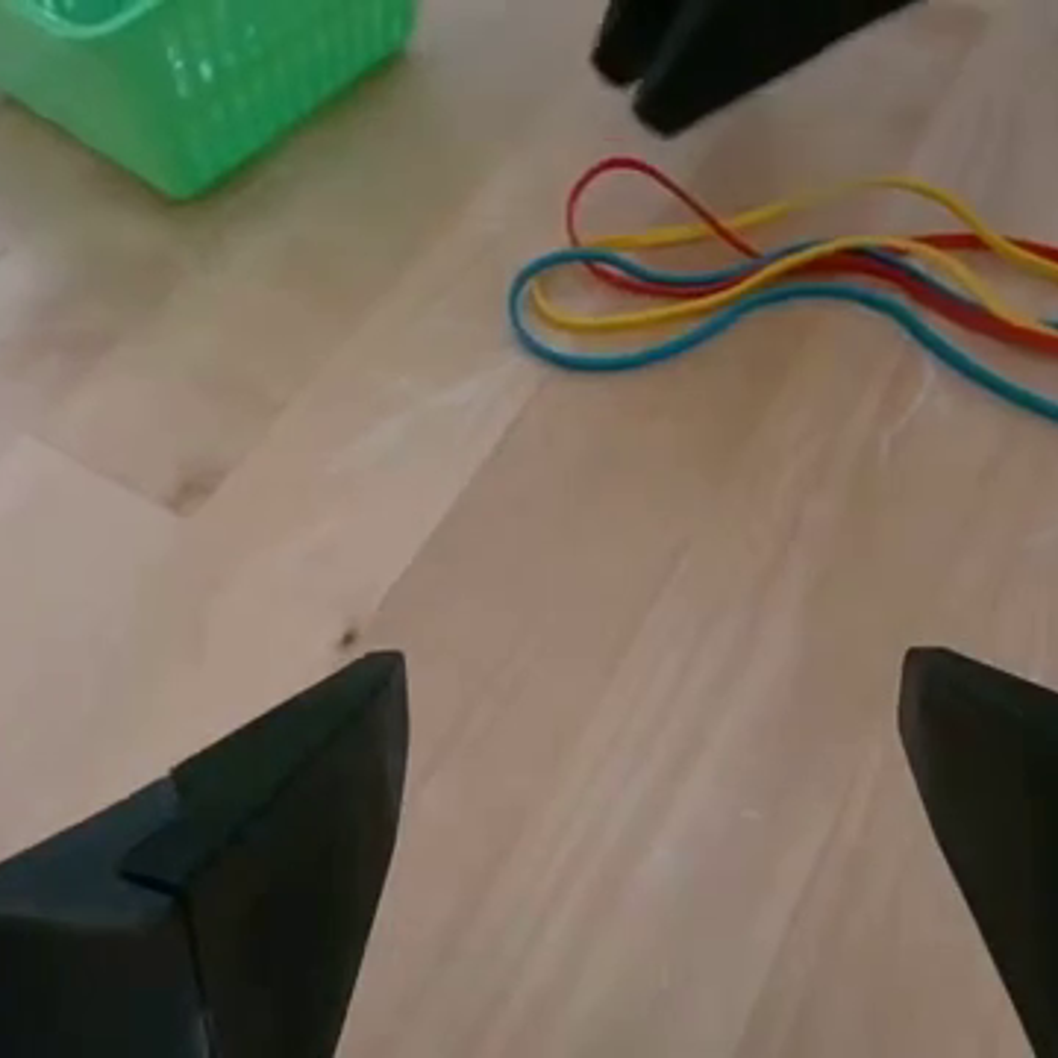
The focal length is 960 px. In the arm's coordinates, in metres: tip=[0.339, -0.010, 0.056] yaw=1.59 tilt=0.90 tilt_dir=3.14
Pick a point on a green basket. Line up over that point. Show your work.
Green basket: at (177, 83)
Where the gripper would land: (611, 843)
Offset right in the image ≈ -0.097 m
Offset up in the image ≈ 0.160 m
Image right, in the arm's axes = (cos(yaw), sin(yaw)) = (cos(1.59), sin(1.59)) = (-0.019, 1.000)
Image up, in the arm's axes = (-sin(yaw), cos(yaw)) = (-1.000, -0.019)
Move = offset right * image right + offset up * image up = -0.097 * (-0.019, 1.000) + 0.160 * (-1.000, -0.019) = (-0.158, -0.100) m
Target = tip + move = (0.339, -0.010) + (-0.158, -0.100) = (0.181, -0.110) m
Length of the move = sqrt((-0.158)^2 + (-0.100)^2) = 0.187 m
Lined up before moving (within 0.02 m)? 0.187 >= 0.02, so no
